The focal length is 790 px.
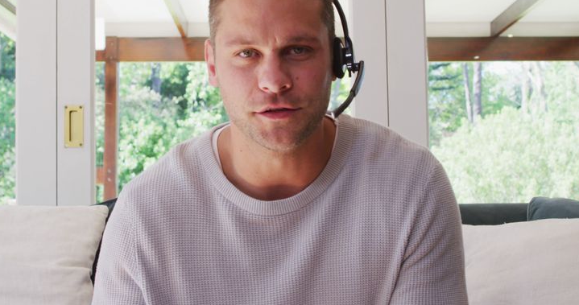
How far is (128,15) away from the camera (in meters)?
2.64

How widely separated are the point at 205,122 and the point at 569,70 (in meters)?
1.25

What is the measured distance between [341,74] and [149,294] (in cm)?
54

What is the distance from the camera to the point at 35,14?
2.56 m

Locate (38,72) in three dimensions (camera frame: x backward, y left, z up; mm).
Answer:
(-2553, 815, 261)

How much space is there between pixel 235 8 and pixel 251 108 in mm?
189

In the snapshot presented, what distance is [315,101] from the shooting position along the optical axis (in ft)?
4.45

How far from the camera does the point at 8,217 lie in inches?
80.2

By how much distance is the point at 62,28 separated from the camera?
2.56m

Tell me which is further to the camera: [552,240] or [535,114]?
[535,114]

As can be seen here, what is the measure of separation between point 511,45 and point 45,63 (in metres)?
1.55

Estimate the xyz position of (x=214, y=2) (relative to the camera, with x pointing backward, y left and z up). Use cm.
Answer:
(-144, 14, 28)

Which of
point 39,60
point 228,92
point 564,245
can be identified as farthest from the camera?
point 39,60

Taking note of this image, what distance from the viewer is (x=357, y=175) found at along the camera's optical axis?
1.43 metres

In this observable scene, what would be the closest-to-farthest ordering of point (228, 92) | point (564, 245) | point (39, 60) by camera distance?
point (228, 92) < point (564, 245) < point (39, 60)

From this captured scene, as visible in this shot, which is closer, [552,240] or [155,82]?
[552,240]

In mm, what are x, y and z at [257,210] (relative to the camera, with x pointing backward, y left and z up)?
(-1396, 57, -102)

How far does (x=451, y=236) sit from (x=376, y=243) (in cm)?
13

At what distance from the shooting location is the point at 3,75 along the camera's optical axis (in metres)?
2.62

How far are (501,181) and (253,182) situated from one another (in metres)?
1.38

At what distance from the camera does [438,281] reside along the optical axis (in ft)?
4.44

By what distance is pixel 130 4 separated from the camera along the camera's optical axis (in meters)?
2.65

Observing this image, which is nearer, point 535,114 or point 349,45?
point 349,45
